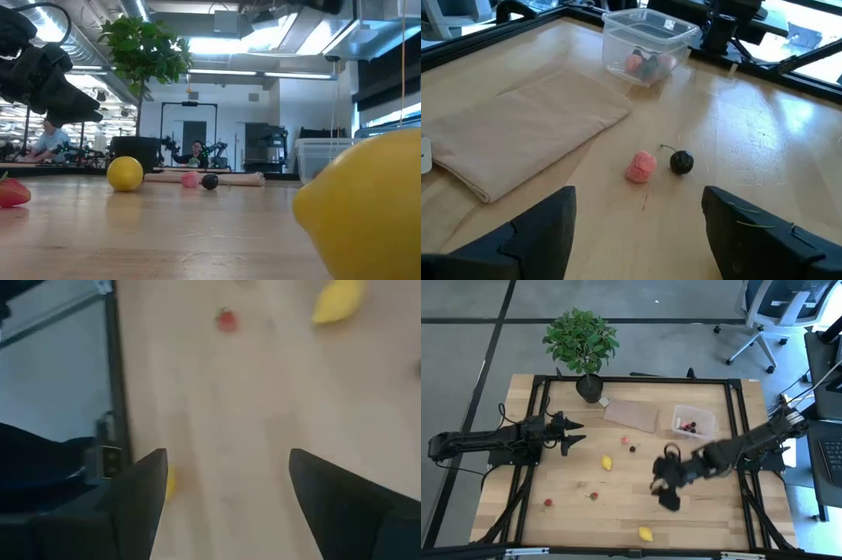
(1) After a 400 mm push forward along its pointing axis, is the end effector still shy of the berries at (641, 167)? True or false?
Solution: False
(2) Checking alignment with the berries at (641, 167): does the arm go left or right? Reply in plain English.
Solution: The berries at (641, 167)? right.
